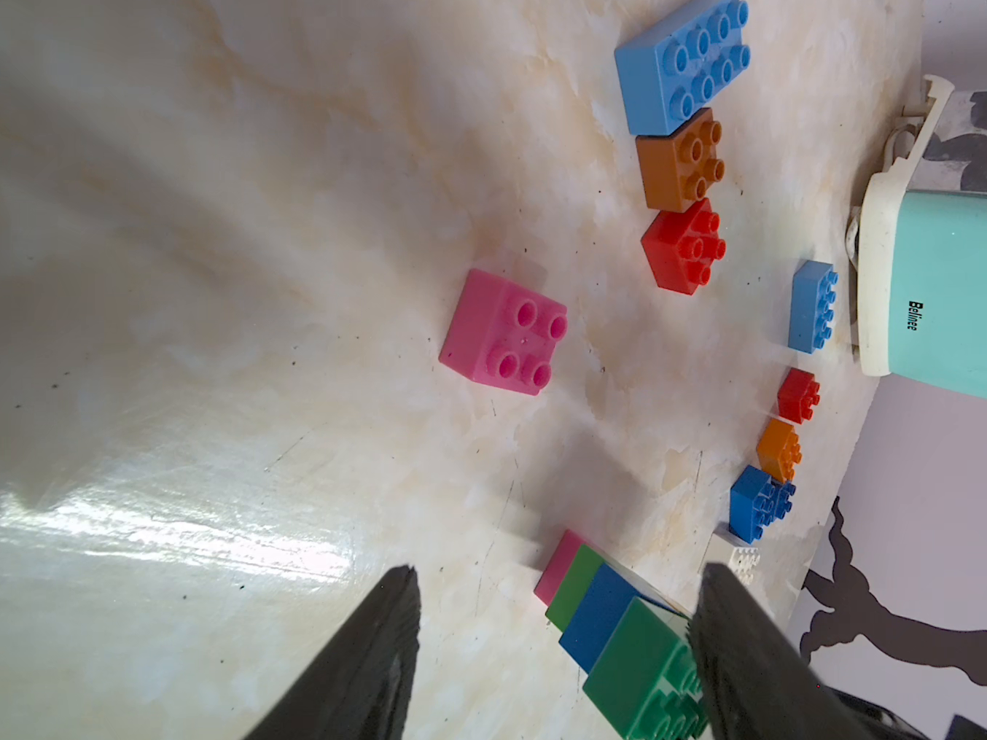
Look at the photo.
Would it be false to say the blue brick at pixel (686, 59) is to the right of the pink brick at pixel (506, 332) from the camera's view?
No.
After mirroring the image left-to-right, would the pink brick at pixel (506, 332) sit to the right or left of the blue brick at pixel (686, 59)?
Right.
